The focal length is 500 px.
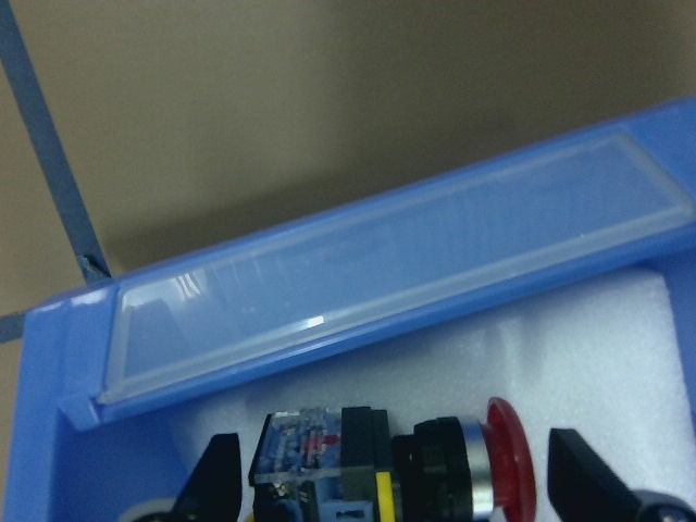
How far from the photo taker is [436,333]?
6.78 inches

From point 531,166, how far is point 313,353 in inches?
2.99

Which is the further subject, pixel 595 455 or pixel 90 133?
pixel 90 133

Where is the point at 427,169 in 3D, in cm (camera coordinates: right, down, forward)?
(2.7, -3.3, 18.3)

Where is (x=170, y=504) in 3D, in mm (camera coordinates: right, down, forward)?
(-38, 51, 105)

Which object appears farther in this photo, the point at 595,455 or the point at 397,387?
the point at 397,387

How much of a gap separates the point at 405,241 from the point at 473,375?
0.067 meters

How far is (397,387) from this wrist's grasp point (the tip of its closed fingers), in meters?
0.020

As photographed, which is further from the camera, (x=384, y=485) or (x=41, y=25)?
(x=41, y=25)

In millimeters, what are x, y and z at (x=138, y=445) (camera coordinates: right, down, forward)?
(-65, 56, 152)

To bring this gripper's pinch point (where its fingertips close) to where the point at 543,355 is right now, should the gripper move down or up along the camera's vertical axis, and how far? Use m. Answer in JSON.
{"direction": "up", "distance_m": 0.026}

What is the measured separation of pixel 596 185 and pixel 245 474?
0.144 metres

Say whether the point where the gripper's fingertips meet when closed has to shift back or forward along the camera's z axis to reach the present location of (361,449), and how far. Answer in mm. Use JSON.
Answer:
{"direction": "back", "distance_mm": 21}

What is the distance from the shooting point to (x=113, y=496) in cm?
13.5

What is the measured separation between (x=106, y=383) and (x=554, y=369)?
13.9cm

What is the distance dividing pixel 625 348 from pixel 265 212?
0.437 feet

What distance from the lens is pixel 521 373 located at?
0.568 feet

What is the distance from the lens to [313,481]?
133 millimetres

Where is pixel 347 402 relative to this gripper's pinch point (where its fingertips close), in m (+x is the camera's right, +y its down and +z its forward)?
(-0.014, -0.009, 0.014)

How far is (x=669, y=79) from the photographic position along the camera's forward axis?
178 millimetres

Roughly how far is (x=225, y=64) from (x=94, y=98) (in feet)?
0.155

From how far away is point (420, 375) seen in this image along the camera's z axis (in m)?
0.173

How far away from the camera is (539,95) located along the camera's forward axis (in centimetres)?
17.8

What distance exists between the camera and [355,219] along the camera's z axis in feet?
0.454

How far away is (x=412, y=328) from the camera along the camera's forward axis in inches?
4.95
